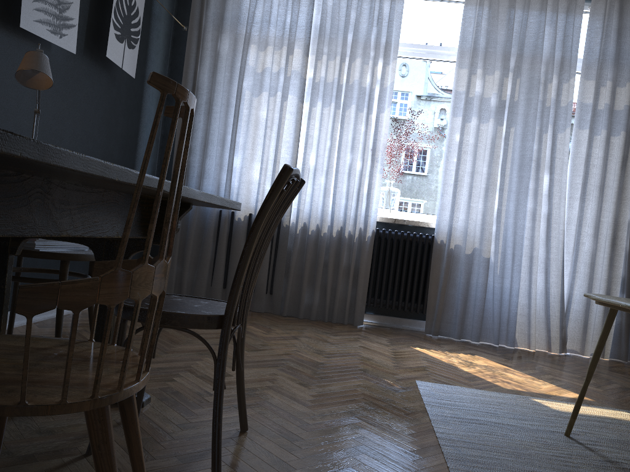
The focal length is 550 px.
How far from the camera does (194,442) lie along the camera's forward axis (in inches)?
62.2

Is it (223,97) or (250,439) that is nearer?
(250,439)

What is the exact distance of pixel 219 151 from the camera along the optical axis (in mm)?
4144

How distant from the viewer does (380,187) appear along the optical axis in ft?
13.4

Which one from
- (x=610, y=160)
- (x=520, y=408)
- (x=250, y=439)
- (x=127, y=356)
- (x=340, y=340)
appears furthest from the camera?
(x=610, y=160)

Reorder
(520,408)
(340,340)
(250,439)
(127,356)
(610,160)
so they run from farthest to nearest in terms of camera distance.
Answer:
(610,160), (340,340), (520,408), (250,439), (127,356)

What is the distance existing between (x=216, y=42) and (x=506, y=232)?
258 centimetres

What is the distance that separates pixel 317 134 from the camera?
4097 millimetres

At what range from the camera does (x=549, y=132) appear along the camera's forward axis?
3.95 meters

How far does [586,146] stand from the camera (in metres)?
3.92

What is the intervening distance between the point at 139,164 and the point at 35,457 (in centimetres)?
297

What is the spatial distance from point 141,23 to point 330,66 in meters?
1.34

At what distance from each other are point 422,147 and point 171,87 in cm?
378

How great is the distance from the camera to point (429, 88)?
440 cm

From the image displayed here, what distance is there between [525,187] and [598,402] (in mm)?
1740

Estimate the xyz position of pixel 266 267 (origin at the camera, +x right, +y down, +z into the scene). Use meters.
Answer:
(-0.37, 0.17, 4.10)

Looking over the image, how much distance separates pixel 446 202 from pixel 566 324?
1.22m

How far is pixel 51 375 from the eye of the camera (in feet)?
2.78

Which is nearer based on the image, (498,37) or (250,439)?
(250,439)

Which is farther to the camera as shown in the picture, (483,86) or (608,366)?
(483,86)

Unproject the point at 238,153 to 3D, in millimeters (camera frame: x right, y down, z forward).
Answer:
(-587, -697, 4183)

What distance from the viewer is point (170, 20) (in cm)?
431

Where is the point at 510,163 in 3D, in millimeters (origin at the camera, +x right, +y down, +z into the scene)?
(1407, -588, 3929)
